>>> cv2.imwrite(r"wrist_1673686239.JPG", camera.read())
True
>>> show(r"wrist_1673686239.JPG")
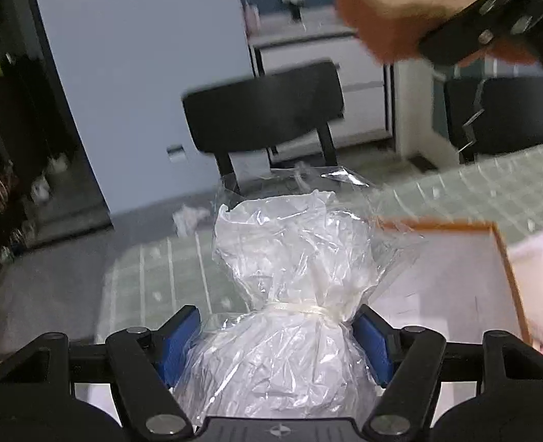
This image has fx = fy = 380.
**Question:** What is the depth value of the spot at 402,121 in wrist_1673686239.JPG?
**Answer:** 79.0 inches.

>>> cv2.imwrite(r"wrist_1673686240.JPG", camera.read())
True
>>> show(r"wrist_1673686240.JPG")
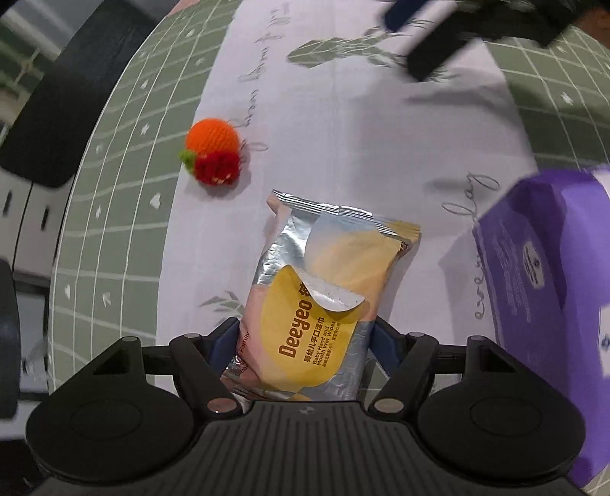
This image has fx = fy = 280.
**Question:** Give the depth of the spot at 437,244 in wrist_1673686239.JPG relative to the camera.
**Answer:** 15.4 inches.

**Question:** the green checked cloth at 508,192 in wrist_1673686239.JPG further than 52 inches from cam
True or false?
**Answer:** False.

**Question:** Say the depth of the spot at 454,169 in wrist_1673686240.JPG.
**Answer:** 6.2 inches.

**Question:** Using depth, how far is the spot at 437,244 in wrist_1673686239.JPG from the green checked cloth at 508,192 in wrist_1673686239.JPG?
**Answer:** 11.4 inches.

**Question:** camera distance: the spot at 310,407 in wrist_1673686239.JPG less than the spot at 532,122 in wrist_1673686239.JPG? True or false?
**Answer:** True.

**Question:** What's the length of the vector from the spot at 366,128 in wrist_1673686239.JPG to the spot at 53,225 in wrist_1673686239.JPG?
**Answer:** 79.0 inches.

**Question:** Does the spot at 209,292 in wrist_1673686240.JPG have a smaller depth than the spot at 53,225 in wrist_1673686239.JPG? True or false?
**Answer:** True.

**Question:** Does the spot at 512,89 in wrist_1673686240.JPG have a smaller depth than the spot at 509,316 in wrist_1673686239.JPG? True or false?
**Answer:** True.

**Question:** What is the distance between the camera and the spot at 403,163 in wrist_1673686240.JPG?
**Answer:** 6.6 inches.

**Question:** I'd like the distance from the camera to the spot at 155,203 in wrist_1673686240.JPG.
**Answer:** 8.4 inches.

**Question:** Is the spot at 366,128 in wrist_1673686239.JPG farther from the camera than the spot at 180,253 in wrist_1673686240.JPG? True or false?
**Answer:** True.

